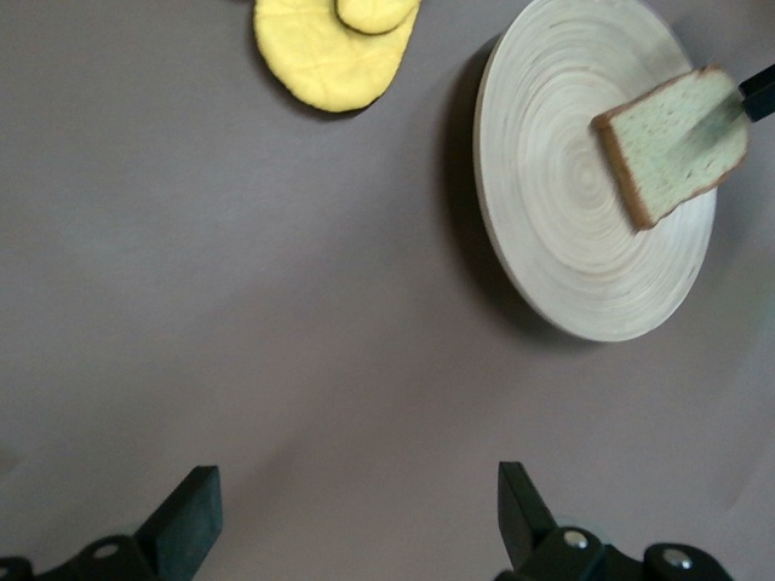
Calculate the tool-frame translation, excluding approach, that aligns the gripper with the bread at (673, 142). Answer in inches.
10.7 right, 7.1 up

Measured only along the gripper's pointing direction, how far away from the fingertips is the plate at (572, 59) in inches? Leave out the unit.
10.0

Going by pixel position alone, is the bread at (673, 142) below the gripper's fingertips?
no

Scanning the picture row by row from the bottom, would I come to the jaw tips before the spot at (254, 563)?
no

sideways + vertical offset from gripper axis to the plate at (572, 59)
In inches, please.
6.4 right, 9.5 up

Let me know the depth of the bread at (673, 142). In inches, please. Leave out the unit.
17.0

